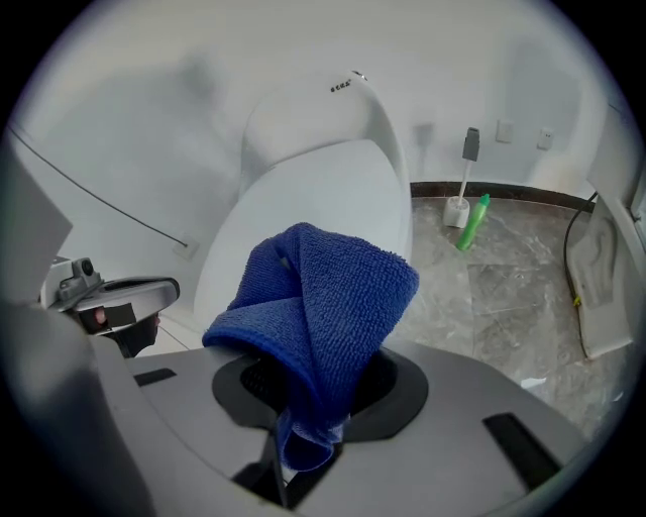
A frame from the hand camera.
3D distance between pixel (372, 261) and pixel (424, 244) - 0.64 m
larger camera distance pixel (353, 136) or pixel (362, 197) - Pixel (353, 136)
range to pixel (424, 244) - 0.57 m
